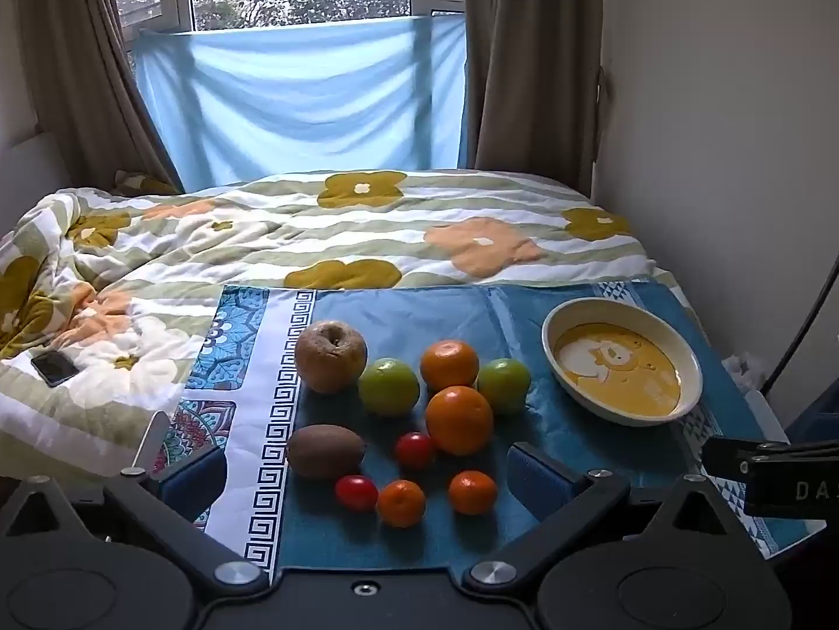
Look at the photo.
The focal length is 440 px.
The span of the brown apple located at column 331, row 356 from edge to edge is 6.9 cm.
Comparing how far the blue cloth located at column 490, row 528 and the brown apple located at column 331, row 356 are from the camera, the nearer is the blue cloth.
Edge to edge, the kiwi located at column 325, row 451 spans 6.5 cm.
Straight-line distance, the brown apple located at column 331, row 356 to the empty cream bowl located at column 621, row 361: 33.5 cm.
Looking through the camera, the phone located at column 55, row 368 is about 76.9 cm away.
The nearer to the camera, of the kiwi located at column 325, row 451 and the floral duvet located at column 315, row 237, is the kiwi.
